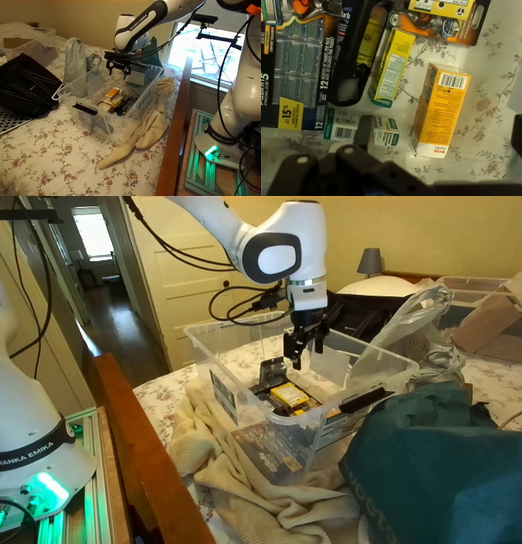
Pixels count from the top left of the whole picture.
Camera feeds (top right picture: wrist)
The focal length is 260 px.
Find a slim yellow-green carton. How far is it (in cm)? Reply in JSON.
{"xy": [392, 68], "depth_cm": 33.9}
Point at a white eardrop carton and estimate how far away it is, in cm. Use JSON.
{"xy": [344, 125], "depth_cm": 35.2}
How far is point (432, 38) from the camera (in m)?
0.380
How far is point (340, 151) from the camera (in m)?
0.115
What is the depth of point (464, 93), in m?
0.372
